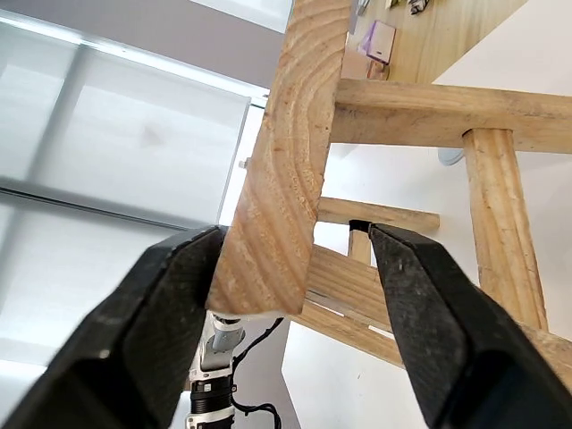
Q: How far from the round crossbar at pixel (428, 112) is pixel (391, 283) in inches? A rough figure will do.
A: Approximately 3 inches.
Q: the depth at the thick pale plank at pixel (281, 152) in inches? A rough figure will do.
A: Depth: 4 inches.
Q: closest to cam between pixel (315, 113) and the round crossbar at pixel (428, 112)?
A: Looks like pixel (315, 113).
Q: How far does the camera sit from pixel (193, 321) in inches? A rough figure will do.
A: It's about 3 inches away.
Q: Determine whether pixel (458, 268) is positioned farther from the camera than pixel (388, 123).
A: No
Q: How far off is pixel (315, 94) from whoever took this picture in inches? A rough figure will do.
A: I'd say 4 inches.
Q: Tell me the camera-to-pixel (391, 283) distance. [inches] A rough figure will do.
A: Roughly 3 inches from the viewpoint.
